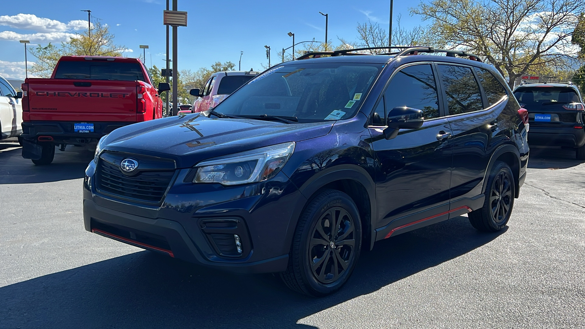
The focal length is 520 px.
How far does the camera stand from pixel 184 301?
11.5 feet

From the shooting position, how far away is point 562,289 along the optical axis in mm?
3898

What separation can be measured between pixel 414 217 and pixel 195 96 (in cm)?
968

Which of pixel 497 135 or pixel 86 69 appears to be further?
pixel 86 69

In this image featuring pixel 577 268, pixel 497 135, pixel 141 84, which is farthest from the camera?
pixel 141 84

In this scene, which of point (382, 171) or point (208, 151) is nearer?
point (208, 151)

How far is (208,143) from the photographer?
330 cm

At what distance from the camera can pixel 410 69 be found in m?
4.47

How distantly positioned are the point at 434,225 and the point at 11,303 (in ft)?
14.1

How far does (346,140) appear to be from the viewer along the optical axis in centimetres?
364

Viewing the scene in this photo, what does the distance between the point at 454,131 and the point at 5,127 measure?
10.4 meters

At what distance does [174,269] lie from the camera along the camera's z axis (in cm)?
410

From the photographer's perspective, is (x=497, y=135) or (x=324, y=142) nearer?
(x=324, y=142)

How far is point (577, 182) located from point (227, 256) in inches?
318

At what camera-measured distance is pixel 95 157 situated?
3.71 m

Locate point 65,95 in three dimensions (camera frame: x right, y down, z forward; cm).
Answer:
(-381, -116, 868)

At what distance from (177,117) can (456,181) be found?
8.33ft

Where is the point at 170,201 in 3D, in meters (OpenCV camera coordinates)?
(-0.73, 0.22, 3.09)

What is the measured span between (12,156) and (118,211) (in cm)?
978

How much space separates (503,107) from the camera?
5.47 meters

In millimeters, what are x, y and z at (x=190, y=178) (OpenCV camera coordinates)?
(-612, 87, 3105)

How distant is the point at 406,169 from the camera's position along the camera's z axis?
405cm

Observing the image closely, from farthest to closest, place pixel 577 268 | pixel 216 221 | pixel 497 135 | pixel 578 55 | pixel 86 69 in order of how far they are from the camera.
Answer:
pixel 578 55 → pixel 86 69 → pixel 497 135 → pixel 577 268 → pixel 216 221
